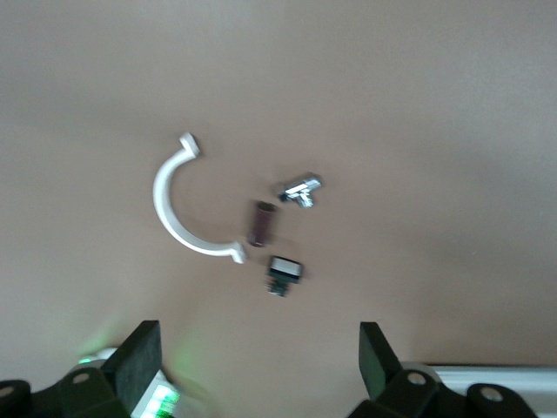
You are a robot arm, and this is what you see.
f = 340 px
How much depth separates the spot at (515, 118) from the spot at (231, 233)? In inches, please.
4.4
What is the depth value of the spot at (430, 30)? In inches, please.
15.0
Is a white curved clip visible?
yes
